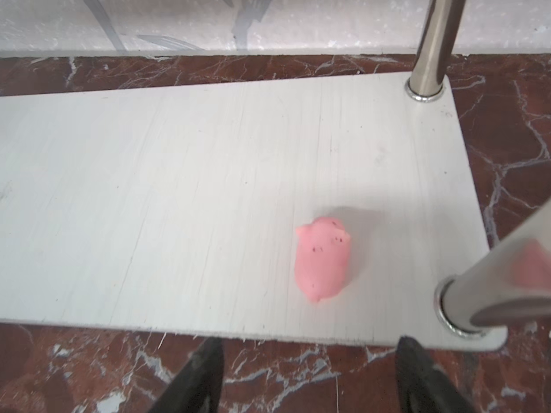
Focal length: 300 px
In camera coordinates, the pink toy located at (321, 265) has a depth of 0.165m.
